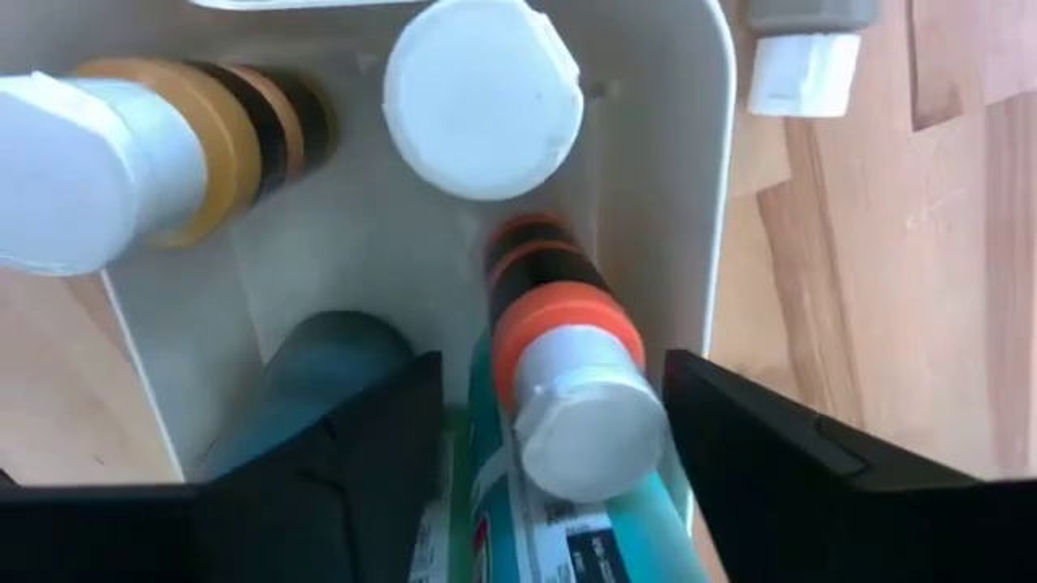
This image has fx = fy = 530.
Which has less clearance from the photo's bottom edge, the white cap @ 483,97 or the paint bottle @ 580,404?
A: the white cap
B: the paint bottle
B
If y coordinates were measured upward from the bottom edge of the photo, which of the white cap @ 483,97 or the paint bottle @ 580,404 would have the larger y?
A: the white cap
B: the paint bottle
A
